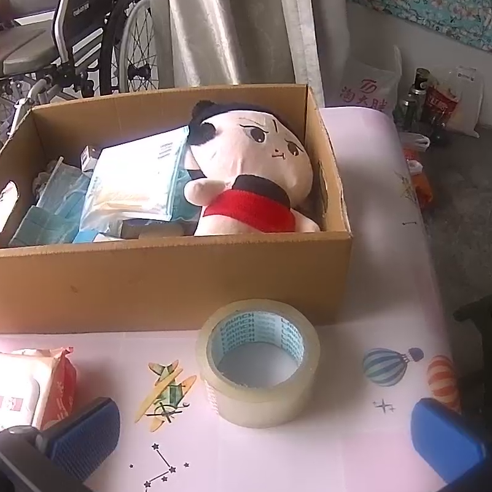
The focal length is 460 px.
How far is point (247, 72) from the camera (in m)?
0.953
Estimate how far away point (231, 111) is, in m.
0.495
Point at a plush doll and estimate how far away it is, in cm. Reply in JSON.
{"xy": [255, 169], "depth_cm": 46.7}
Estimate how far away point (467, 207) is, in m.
1.351
